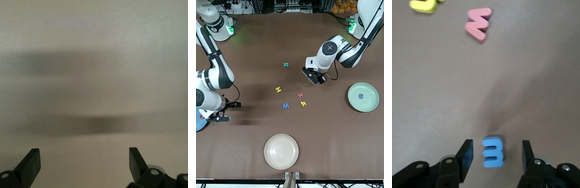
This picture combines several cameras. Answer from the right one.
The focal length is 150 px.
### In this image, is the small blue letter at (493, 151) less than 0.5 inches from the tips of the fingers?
nope

